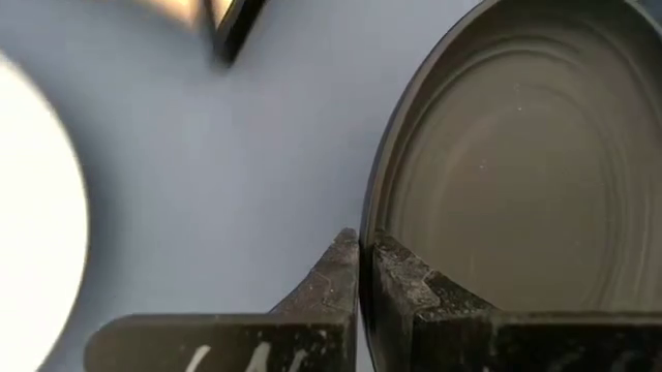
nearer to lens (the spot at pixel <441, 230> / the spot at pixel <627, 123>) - the spot at pixel <441, 230>
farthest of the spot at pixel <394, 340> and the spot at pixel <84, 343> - the spot at pixel <84, 343>
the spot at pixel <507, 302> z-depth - 5.7 in
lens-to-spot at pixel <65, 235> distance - 6.1 in
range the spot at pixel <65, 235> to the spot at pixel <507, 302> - 8.0 in
